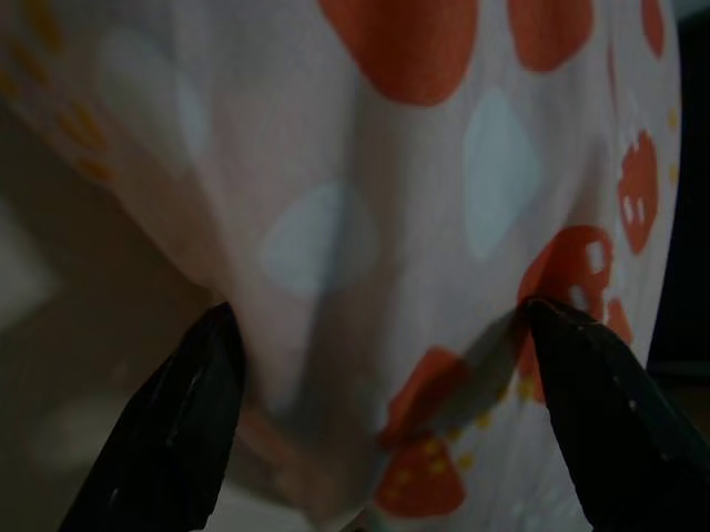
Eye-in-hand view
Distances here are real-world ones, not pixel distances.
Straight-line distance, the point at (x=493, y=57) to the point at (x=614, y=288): 7.9 centimeters.
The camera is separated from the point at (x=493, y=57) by 7.9 centimeters.
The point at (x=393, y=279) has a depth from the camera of 8.1 centimeters.
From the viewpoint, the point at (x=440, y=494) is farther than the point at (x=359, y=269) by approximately 3.1 centimeters.
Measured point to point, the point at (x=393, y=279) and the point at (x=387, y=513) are 6.9 centimeters apart.
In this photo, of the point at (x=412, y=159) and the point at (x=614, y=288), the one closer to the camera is the point at (x=412, y=159).
